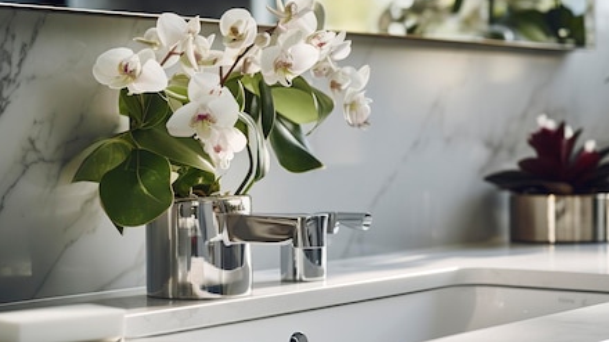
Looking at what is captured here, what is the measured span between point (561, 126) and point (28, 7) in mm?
977

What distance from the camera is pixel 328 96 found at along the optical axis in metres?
1.63

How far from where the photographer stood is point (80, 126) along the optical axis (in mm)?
1464

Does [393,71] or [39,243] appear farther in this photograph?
[393,71]

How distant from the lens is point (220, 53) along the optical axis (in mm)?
1347

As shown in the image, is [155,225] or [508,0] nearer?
[155,225]

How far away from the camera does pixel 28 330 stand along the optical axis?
1019 millimetres

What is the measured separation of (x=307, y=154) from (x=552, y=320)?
1.31 ft

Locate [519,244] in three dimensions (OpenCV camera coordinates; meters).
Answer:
(0.34, 0.12, 2.05)

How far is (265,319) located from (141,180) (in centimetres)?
21

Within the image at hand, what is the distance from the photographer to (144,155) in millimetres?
1339

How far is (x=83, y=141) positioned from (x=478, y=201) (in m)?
0.86

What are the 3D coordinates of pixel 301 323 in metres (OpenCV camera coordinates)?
(0.00, 0.17, 1.45)

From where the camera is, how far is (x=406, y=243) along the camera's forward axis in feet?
6.46

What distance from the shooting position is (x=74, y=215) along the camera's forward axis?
1462 millimetres

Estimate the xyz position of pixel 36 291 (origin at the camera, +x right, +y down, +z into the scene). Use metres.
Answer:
(-0.29, 0.13, 1.43)

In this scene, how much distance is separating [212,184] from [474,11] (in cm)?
80

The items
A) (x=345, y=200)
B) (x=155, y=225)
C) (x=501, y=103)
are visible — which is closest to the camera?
(x=155, y=225)

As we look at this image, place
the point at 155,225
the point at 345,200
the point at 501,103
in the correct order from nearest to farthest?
the point at 155,225 → the point at 345,200 → the point at 501,103

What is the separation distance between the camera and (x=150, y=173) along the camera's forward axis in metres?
1.33

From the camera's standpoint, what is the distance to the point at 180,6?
5.07 feet

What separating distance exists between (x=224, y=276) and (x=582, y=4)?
1157mm

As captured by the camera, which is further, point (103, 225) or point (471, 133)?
point (471, 133)
